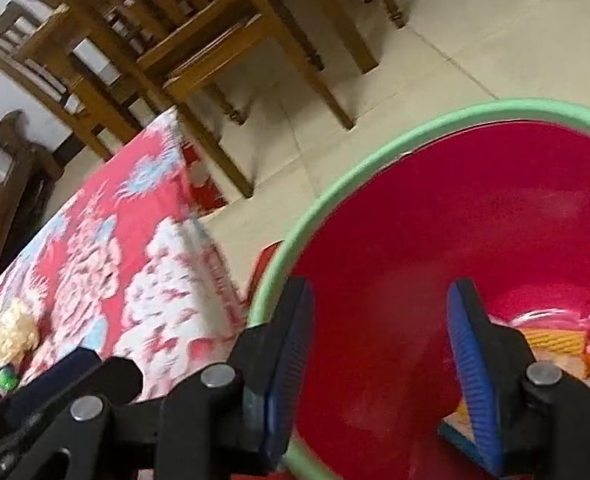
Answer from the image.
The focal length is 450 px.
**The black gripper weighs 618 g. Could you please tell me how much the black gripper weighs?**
The black gripper weighs 618 g.

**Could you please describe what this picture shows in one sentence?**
A black gripper is held over a large red container with a green rim, beside a table with a red floral cloth and wooden chairs on a tiled floor.

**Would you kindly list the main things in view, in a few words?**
Red container, floral tablecloth, wooden chairs, tiled floor, black gripper

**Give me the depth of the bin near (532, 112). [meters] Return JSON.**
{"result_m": 0.225}

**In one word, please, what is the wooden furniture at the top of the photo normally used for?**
Sitting

